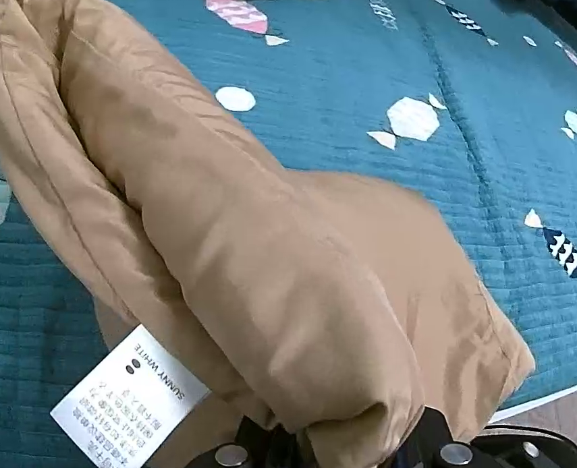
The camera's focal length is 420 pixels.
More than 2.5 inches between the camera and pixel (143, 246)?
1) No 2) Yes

2) Yes

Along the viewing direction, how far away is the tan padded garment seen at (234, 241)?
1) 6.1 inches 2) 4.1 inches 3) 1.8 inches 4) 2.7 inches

2) 4.1 inches

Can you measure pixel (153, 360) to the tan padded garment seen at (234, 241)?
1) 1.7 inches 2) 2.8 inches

1) 1.7 inches

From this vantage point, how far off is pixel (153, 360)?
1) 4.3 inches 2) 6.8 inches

1) 4.3 inches

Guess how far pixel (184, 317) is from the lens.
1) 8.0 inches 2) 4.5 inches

2) 4.5 inches

